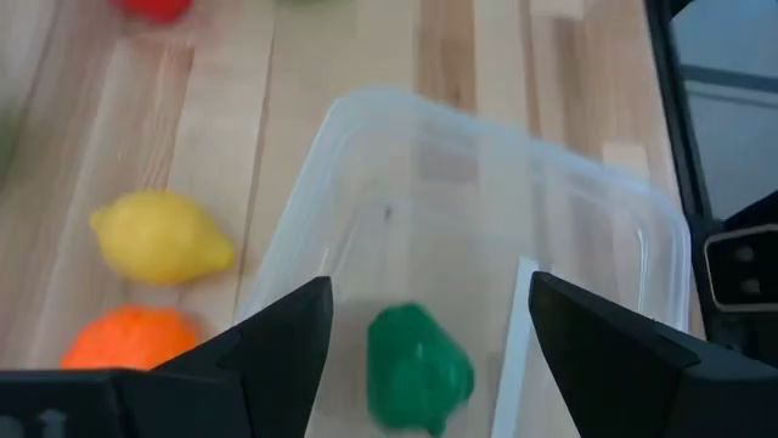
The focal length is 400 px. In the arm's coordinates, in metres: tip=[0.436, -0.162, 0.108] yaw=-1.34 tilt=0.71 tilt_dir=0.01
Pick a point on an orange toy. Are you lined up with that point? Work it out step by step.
Orange toy: pixel (139, 336)
Where the gripper would land if lowered straight down: (385, 319)
Error right in the picture: about -0.103 m
Error up in the picture: about -0.009 m
Picture right, in the arm's axes = (cos(yaw), sin(yaw)) = (cos(-1.34), sin(-1.34)) = (0.229, -0.973)
Picture up, in the arm's axes = (-sin(yaw), cos(yaw)) = (0.973, 0.229)
Move = error right * picture right + error up * picture up = -0.103 * (0.229, -0.973) + (-0.009) * (0.973, 0.229) = (-0.032, 0.098) m
Target = tip + move = (0.436, -0.162) + (-0.032, 0.098) = (0.404, -0.064) m
Distance to move = sqrt((-0.032)^2 + 0.098^2) = 0.103 m
Lined up (within 0.02 m)? 0.103 >= 0.02, so no
